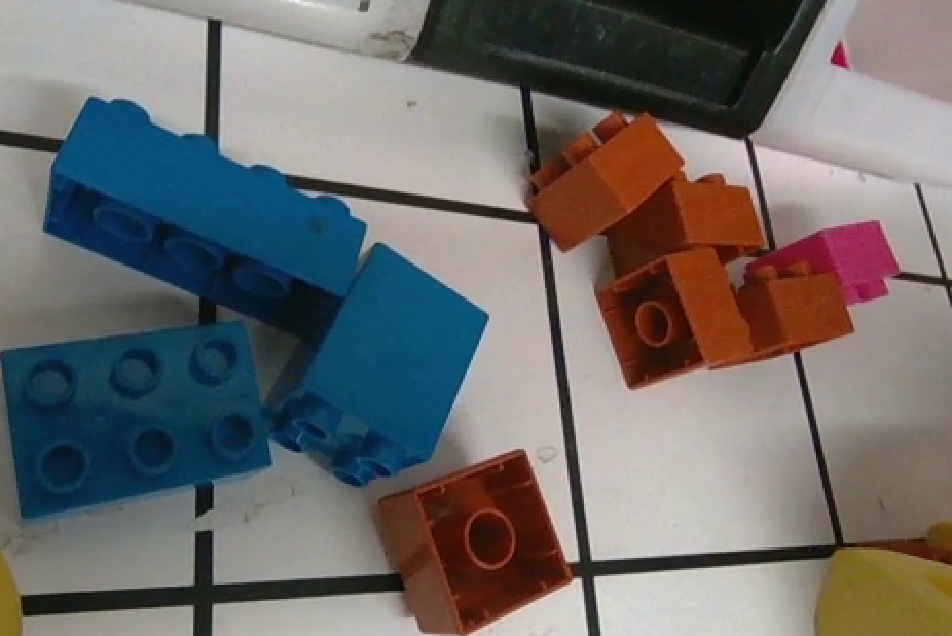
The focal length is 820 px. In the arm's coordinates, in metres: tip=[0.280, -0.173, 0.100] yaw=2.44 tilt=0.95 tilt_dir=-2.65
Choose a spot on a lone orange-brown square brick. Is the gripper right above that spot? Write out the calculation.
Lone orange-brown square brick: pixel (473, 540)
Where the gripper would land: (211, 608)
Gap right in the picture ≈ 0.057 m
Gap up in the picture ≈ 0.015 m
Picture right, in the arm's axes = (cos(yaw), sin(yaw)) = (cos(2.44), sin(2.44)) = (-0.764, 0.645)
Picture up, in the arm's axes = (-sin(yaw), cos(yaw)) = (-0.645, -0.764)
Move = gap right · picture right + gap up · picture up = 0.057 · (-0.764, 0.645) + 0.015 · (-0.645, -0.764) = (-0.053, 0.025) m
Target = tip + move = (0.280, -0.173) + (-0.053, 0.025) = (0.227, -0.148) m
Length of the move = √((-0.053)² + 0.025²) = 0.059 m
Lined up (within 0.02 m)? 0.059 ≥ 0.02, so no
